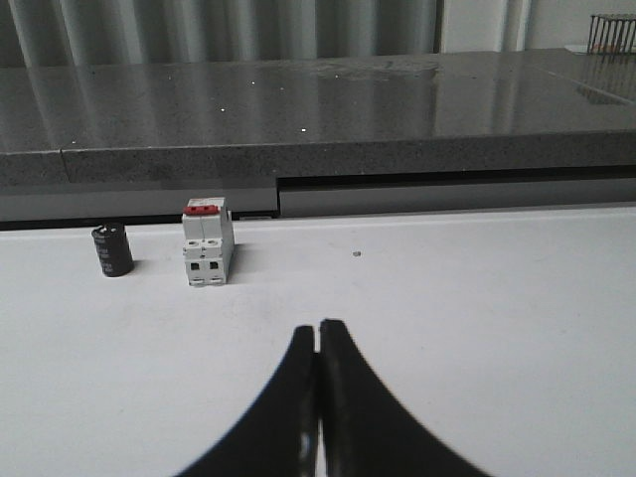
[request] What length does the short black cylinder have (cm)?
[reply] Roughly 5.3 centimetres
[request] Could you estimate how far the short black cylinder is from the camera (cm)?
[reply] Roughly 47.0 centimetres
